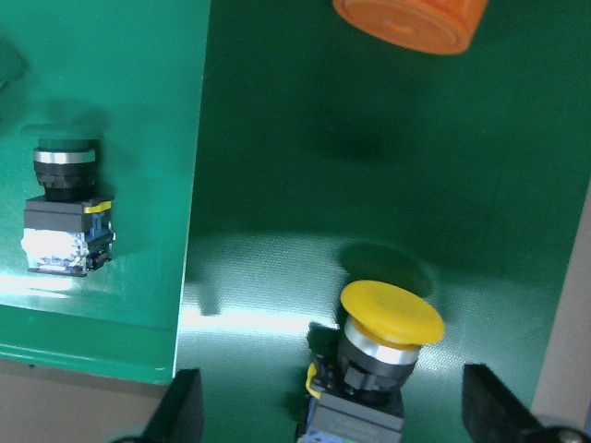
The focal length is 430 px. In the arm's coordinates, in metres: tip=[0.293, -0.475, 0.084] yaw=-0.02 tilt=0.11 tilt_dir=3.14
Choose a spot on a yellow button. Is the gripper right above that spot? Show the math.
Yellow button: at (392, 314)
Going straight down, the gripper lands at: (329, 366)
Gap right in the picture ≈ 0.023 m
Gap up in the picture ≈ 0.024 m
Picture right, in the arm's axes = (cos(yaw), sin(yaw)) = (cos(-0.02), sin(-0.02)) = (1.000, -0.020)
Picture up, in the arm's axes = (-sin(yaw), cos(yaw)) = (0.020, 1.000)
Move = gap right × picture right + gap up × picture up = 0.023 × (1.000, -0.020) + 0.024 × (0.020, 1.000) = (0.023, 0.024) m
Target = tip + move = (0.293, -0.475) + (0.023, 0.024) = (0.316, -0.451) m
Distance to move = √(0.023² + 0.024²) = 0.033 m
Lined up (within 0.02 m)? 0.033 ≥ 0.02, so no
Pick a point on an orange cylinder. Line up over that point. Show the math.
Orange cylinder: at (434, 27)
Going straight down, the gripper lands at: (329, 366)
Gap right in the picture ≈ 0.033 m
Gap up in the picture ≈ 0.116 m
Picture right, in the arm's axes = (cos(yaw), sin(yaw)) = (cos(-0.02), sin(-0.02)) = (1.000, -0.020)
Picture up, in the arm's axes = (-sin(yaw), cos(yaw)) = (0.020, 1.000)
Move = gap right × picture right + gap up × picture up = 0.033 × (1.000, -0.020) + 0.116 × (0.020, 1.000) = (0.035, 0.115) m
Target = tip + move = (0.293, -0.475) + (0.035, 0.115) = (0.328, -0.360) m
Distance to move = √(0.035² + 0.115²) = 0.120 m
Lined up already (within 0.02 m)? 0.120 ≥ 0.02, so no
